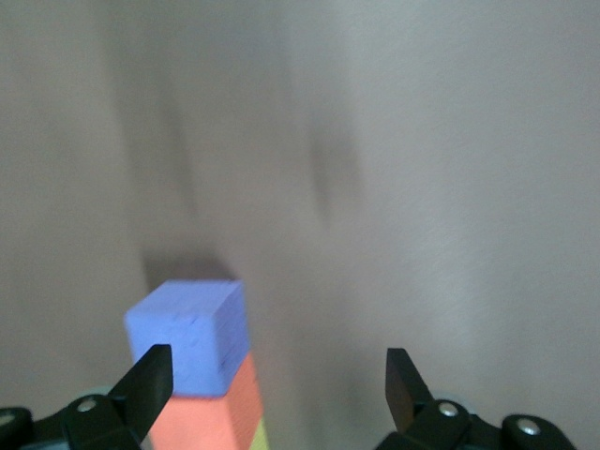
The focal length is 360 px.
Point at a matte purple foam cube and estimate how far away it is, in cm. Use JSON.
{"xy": [197, 316], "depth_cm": 22.7}
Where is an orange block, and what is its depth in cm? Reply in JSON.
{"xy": [192, 422], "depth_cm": 24.4}
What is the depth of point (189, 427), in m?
0.245
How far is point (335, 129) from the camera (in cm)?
24.7
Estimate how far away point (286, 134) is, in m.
0.251
